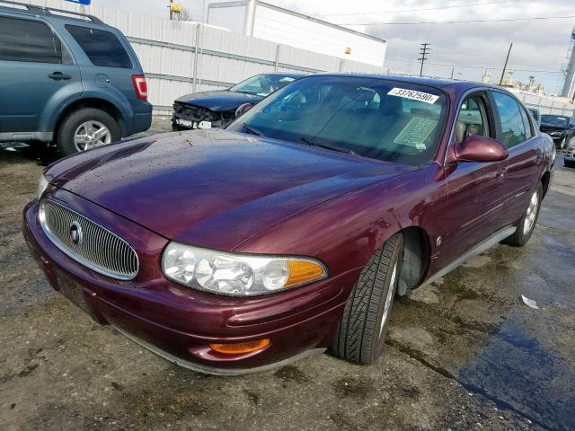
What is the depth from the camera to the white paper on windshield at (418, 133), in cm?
283.0
